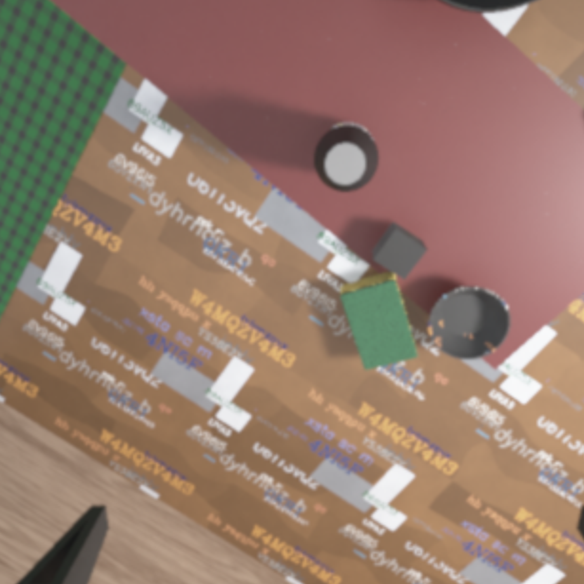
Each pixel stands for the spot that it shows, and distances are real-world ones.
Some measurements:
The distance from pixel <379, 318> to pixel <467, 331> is 10.2 cm.
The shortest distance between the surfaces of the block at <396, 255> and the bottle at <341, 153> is 5.9 cm.
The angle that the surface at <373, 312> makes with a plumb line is 90°.
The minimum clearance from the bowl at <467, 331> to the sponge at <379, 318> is 1.8 cm.
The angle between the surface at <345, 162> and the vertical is 90°.
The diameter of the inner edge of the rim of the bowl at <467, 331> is 7.7 cm.
